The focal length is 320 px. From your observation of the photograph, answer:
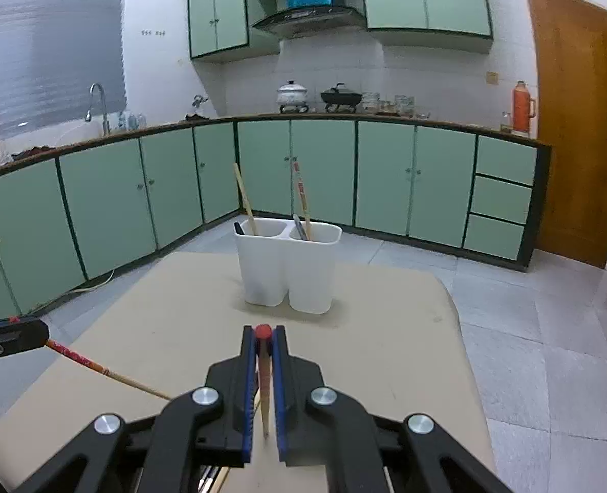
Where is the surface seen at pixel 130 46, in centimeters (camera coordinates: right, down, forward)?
(-122.8, -153.2, 174.2)

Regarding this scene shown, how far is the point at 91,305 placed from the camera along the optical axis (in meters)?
1.276

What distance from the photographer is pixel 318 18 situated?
1.722m

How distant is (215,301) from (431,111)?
2.145 meters

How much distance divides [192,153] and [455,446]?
208.3cm

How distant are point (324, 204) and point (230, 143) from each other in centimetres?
83.4

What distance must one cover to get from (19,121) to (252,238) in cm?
193.5

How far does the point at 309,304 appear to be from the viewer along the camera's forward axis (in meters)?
0.475

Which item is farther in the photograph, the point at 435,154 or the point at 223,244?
the point at 223,244

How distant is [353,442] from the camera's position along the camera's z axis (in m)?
0.063

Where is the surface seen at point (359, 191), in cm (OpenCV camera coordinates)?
(35.7, -35.2, 197.1)

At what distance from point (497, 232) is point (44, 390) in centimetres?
203.0

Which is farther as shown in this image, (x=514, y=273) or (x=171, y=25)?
(x=171, y=25)

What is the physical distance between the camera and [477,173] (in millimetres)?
1564

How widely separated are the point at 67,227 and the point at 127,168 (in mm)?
456

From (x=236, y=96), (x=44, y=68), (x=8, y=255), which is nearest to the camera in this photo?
(x=8, y=255)

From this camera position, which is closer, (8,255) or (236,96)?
(8,255)

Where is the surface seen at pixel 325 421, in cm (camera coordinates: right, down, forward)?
(0.7, 4.6, 7.4)

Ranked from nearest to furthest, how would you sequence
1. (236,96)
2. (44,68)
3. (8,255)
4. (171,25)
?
(8,255)
(44,68)
(171,25)
(236,96)

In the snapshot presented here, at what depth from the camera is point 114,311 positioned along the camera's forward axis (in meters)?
0.460

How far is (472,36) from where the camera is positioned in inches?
52.25

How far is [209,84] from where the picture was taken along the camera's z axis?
8.291ft

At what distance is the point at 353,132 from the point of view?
72.15 inches
